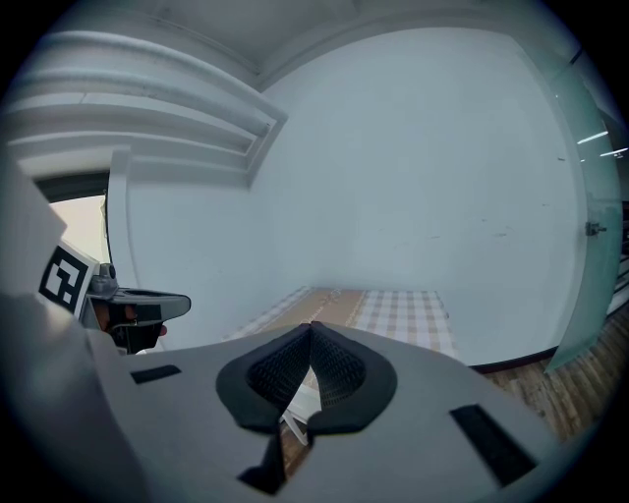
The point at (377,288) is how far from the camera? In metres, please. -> Roughly 0.808 m.
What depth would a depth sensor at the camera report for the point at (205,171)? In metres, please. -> Approximately 0.883 m.
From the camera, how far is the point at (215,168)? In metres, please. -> 0.948 m.
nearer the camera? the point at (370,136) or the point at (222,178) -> The point at (370,136) is closer to the camera.
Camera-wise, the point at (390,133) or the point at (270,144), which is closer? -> The point at (390,133) is in front.
